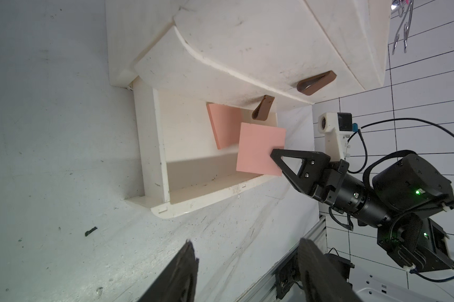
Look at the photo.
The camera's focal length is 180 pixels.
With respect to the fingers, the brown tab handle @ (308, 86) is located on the right.
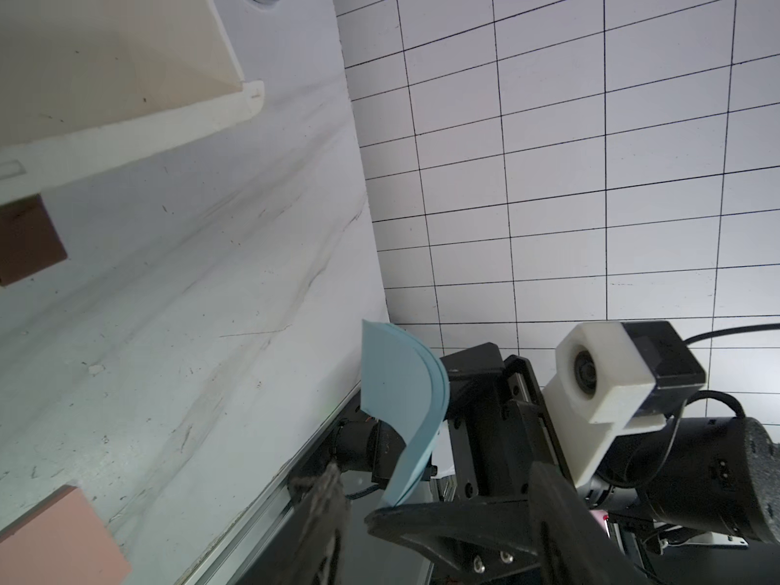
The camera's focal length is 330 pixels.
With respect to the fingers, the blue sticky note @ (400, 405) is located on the left.
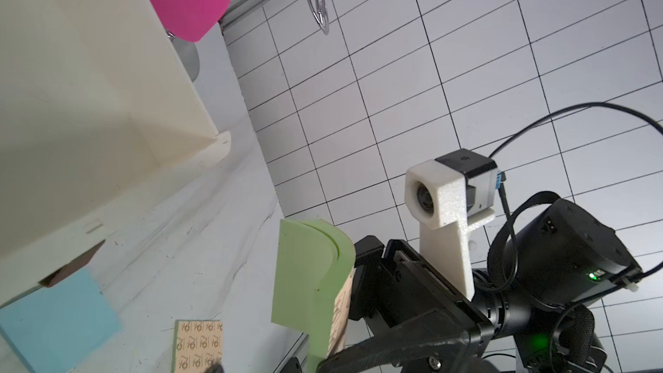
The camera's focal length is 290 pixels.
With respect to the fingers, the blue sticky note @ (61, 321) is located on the left.
